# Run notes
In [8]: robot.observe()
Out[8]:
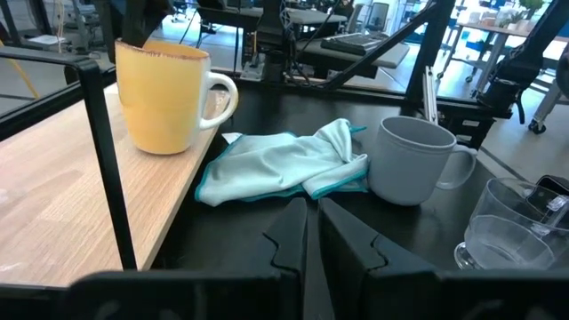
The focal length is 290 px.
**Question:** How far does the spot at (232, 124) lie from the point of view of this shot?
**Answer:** 0.511 meters

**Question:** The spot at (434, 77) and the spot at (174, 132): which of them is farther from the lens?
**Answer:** the spot at (434, 77)

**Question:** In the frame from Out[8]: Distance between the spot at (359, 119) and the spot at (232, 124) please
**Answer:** 0.272 meters

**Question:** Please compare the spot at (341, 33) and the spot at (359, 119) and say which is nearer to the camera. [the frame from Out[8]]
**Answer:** the spot at (359, 119)

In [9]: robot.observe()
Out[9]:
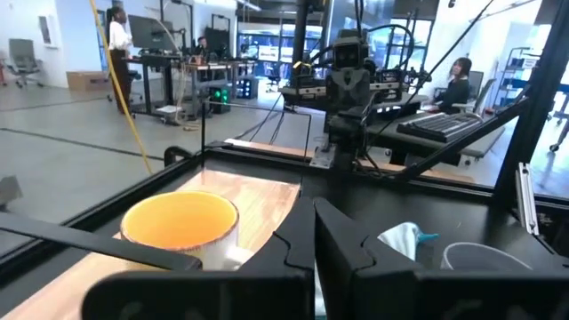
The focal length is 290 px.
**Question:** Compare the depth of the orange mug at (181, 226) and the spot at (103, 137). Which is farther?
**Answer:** the spot at (103, 137)

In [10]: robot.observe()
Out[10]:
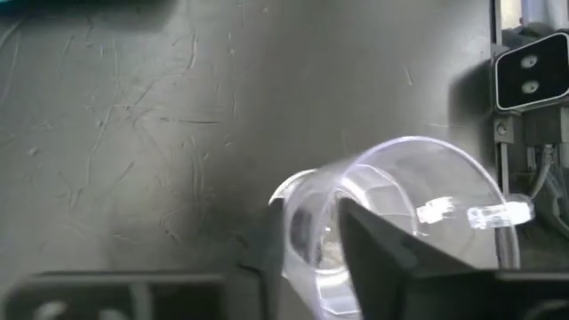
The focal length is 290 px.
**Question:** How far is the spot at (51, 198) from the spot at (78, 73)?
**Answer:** 0.061 meters

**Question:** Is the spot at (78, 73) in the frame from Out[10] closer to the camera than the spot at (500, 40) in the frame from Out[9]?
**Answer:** yes

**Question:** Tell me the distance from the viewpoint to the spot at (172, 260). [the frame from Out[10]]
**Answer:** 0.143 meters

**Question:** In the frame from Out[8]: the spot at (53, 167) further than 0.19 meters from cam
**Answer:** yes

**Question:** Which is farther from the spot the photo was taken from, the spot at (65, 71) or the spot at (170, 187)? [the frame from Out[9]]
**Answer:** the spot at (65, 71)

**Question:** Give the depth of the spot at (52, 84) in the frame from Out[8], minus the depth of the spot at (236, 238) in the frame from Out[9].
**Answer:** 2.576 meters

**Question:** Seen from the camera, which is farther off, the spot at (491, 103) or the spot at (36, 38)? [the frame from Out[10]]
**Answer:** the spot at (491, 103)

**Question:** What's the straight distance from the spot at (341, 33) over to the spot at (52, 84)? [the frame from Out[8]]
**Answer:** 2.976 meters

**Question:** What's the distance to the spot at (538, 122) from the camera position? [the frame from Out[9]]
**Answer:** 0.587 meters

